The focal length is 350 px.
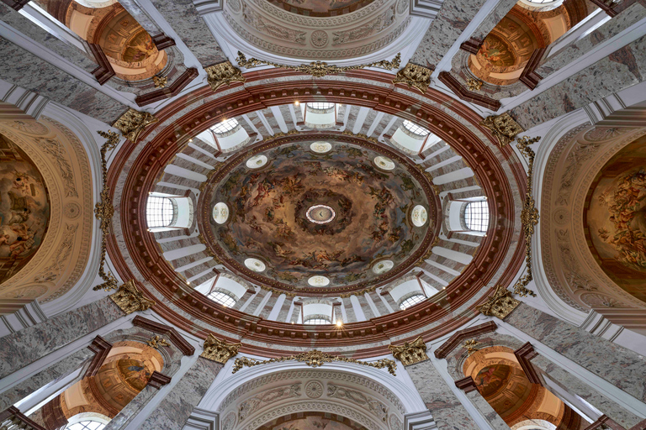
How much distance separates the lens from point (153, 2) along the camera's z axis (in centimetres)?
1021

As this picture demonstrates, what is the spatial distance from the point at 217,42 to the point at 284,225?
16.7m

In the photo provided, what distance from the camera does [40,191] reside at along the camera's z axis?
43.3 feet

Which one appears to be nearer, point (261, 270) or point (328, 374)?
point (328, 374)

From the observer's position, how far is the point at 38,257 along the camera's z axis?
520 inches

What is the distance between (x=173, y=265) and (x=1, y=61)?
12.4m

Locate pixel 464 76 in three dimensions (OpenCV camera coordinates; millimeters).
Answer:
(5401, -5273, 13297)

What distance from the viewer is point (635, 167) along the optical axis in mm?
13688

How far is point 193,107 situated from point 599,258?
18.3m

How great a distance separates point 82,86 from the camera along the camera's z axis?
1066 cm

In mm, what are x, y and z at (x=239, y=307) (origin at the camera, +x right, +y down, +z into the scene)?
(-5082, 5644, 21188)

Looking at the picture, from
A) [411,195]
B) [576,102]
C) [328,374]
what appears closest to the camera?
[576,102]

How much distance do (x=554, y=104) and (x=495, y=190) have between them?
18.8 ft

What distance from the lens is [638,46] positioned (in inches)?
342

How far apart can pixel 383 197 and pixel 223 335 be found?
48.1 ft

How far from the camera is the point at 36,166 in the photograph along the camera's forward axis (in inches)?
500

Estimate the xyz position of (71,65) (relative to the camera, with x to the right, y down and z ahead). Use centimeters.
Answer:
(-737, -439, 1021)

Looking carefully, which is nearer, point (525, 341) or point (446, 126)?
point (525, 341)

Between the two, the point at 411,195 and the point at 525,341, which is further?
the point at 411,195

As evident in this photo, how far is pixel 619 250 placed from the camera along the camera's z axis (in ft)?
47.4

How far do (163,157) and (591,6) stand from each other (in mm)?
17411

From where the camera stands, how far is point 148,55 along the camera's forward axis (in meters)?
13.5

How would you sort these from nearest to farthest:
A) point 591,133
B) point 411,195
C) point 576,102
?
point 576,102 < point 591,133 < point 411,195
